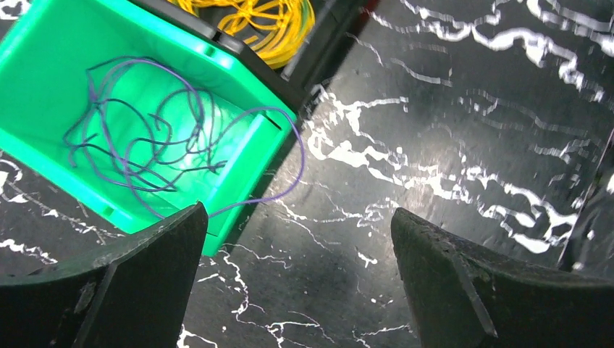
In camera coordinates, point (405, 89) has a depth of 0.261 meters.
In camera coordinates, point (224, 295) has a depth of 0.248 meters.
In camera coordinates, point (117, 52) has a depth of 0.264 meters.
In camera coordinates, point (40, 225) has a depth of 0.264 meters.
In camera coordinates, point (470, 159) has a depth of 0.250 meters.
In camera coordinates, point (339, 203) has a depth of 0.252 meters.
